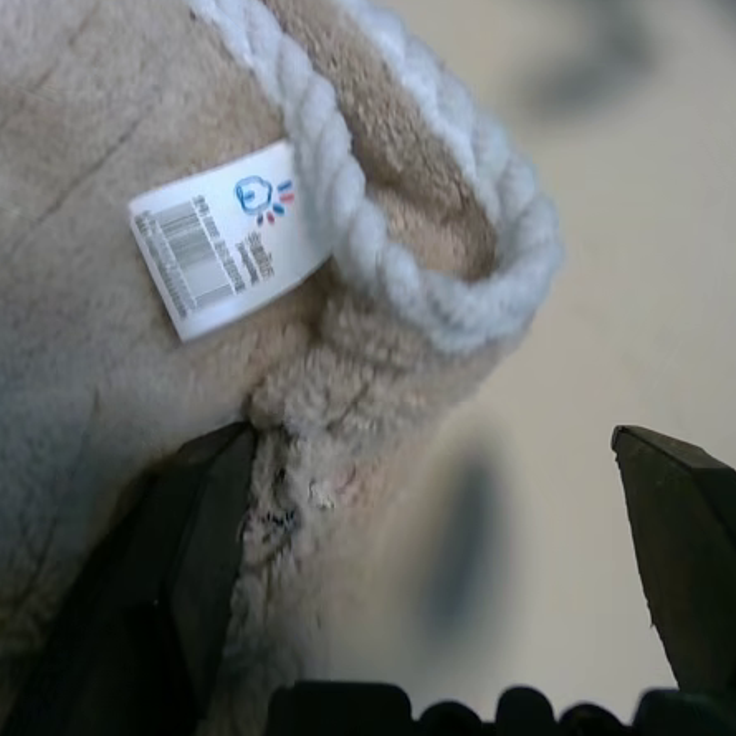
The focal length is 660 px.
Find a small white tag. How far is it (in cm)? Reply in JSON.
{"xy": [225, 238], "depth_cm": 11.1}
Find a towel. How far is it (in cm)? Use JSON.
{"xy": [22, 376], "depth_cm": 9.9}
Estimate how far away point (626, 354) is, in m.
0.192
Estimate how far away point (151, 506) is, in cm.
8.9
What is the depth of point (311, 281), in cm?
11.7
